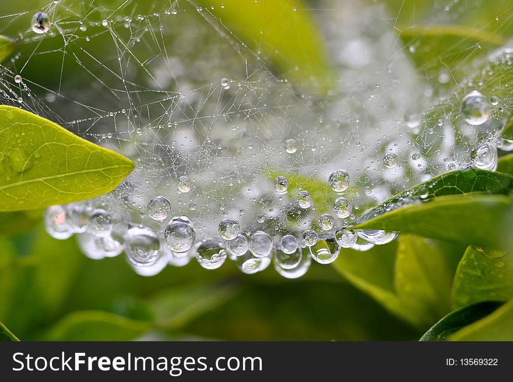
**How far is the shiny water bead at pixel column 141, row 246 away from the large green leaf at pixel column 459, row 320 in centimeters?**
~3.0 cm

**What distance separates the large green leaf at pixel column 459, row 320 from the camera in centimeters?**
~6.0 cm

